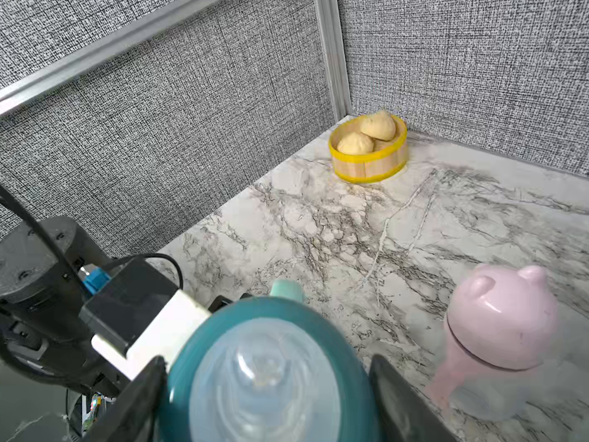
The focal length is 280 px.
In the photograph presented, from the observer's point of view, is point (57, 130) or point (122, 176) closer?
point (57, 130)

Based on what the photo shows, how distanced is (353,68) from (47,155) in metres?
0.775

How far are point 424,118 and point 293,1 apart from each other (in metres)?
0.420

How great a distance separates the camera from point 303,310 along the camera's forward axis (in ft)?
0.286

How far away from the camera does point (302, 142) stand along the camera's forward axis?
2.896ft

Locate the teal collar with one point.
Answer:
(269,315)

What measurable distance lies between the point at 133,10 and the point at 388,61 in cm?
57.2

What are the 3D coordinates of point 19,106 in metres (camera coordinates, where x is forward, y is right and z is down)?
(0.446, -0.490, -0.189)

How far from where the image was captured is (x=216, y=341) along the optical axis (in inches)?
3.12

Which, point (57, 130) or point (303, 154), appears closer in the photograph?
point (57, 130)

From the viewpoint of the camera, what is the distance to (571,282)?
0.393m

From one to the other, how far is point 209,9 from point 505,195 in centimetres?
67.6

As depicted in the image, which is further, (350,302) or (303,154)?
(303,154)

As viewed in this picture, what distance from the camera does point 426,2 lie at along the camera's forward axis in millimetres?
562

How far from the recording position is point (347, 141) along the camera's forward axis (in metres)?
0.628

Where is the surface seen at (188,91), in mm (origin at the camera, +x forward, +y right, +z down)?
(626, -250, -283)

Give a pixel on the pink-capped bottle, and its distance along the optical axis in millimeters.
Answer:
(499, 319), 214 millimeters

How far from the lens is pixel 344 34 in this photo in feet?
2.520

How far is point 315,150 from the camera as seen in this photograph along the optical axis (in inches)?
30.78
